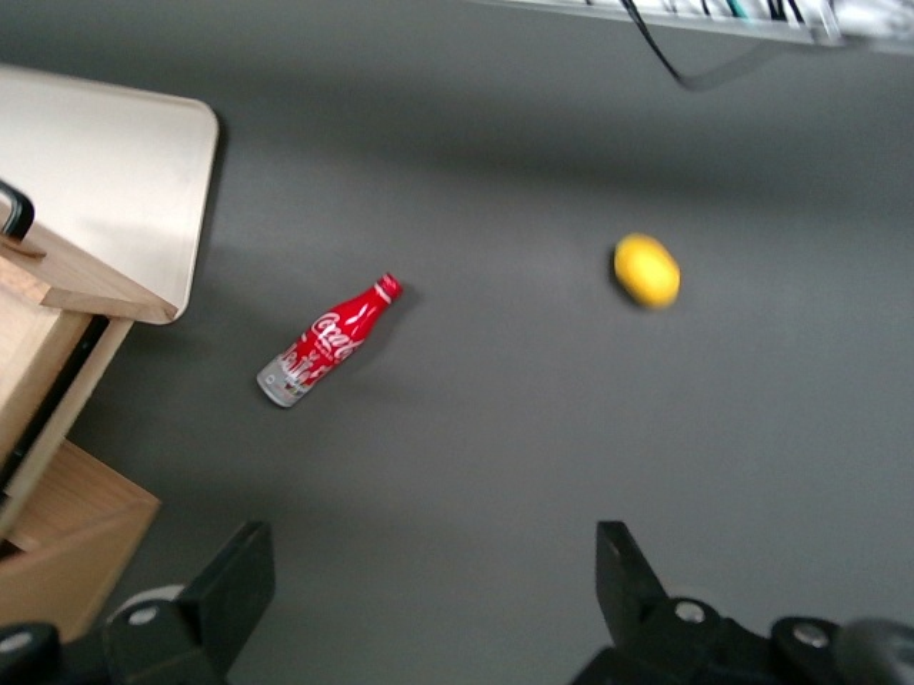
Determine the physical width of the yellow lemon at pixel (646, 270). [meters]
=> 0.087 m
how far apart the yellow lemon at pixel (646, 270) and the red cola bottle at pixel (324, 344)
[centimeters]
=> 35.7 cm
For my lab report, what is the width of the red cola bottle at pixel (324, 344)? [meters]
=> 0.055 m
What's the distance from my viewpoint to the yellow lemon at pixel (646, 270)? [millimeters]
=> 591 mm
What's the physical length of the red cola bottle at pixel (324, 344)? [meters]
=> 0.192 m
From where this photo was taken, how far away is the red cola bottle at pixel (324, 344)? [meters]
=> 0.602 m
